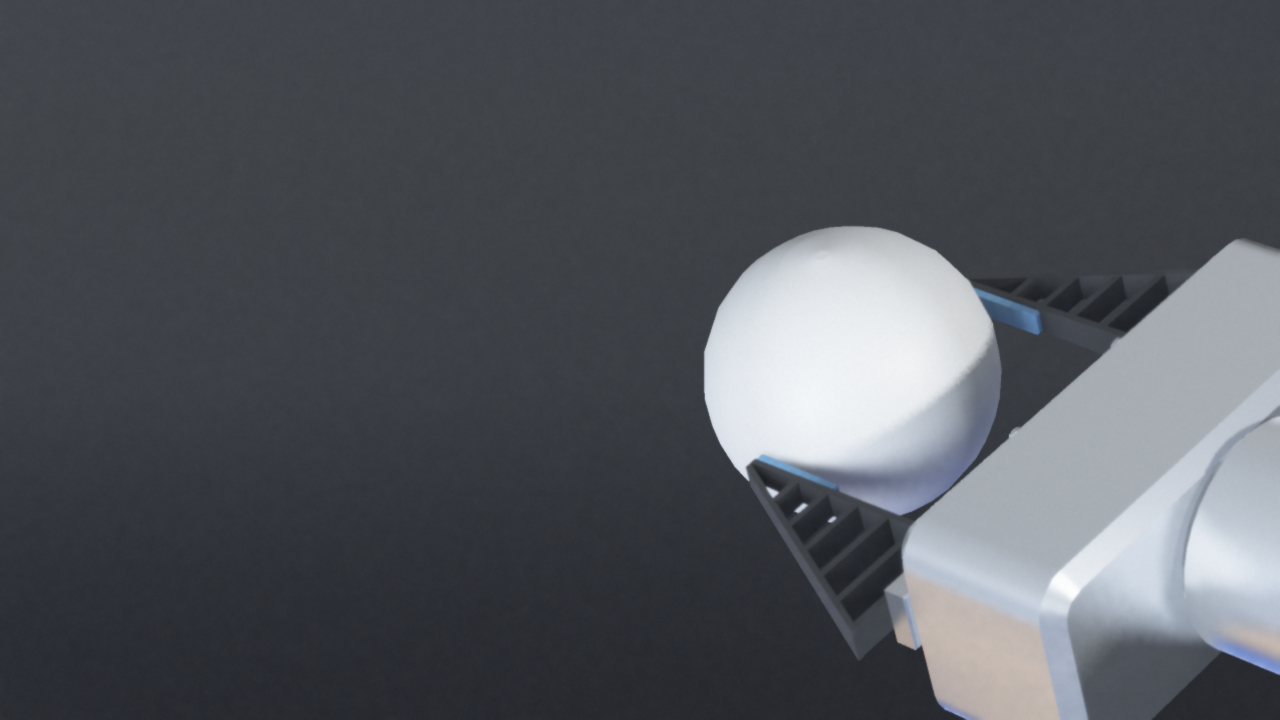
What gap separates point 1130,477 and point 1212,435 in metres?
0.020

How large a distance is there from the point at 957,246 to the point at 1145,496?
1.803 ft

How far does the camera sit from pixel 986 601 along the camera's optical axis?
787mm

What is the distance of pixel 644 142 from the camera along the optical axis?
127.5 cm

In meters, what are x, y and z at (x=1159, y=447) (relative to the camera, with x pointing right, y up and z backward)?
(0.105, -0.018, -0.801)

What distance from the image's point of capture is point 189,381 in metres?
1.428

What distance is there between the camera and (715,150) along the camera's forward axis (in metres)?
1.279

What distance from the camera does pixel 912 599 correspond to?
0.806 metres

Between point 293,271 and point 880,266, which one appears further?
point 293,271

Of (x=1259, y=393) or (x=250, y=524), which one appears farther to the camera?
(x=250, y=524)

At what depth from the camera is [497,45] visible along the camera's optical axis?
122.2 centimetres

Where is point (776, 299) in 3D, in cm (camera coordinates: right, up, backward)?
(3.0, 1.3, -86.6)

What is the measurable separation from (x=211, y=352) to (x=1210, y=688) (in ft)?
1.651

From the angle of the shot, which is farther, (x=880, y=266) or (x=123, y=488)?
(x=123, y=488)

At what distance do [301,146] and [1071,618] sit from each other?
0.549m

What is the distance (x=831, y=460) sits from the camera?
86.2 centimetres

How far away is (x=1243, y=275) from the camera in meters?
0.841
